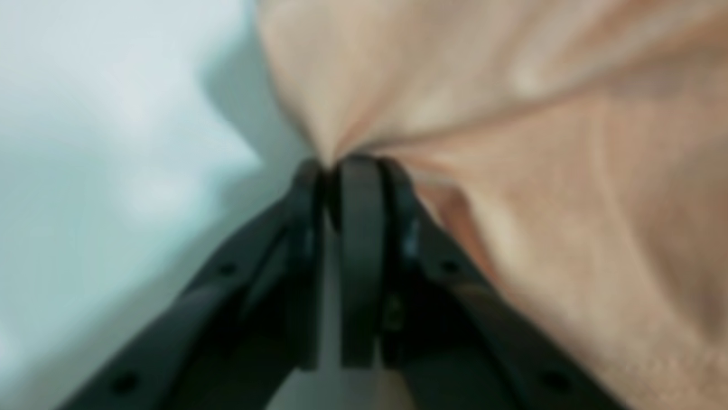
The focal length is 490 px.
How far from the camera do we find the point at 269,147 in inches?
4.62

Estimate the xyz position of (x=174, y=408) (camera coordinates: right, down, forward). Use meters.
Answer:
(-0.023, 0.025, 0.059)

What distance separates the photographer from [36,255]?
0.372 feet

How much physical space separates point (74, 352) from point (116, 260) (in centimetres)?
2.4

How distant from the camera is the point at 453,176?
0.373 feet

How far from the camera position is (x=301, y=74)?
4.40 inches

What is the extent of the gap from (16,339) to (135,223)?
0.129 feet

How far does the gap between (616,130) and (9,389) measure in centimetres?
15.5

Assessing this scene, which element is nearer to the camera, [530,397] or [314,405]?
[530,397]

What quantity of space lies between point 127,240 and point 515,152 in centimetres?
9.2

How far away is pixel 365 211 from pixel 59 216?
7.6 centimetres

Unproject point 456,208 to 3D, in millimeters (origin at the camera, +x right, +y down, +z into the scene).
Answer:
(21, 1, 113)

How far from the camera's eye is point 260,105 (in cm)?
11.9

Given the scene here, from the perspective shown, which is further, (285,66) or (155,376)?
(285,66)

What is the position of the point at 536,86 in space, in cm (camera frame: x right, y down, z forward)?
(4.0, -2.8, 11.7)

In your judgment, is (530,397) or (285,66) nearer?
(530,397)

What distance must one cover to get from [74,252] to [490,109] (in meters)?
0.10

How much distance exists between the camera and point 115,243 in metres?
0.11

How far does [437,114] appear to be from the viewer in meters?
0.12

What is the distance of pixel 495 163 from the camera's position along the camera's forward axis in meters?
0.12

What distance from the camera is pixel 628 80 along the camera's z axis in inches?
4.67
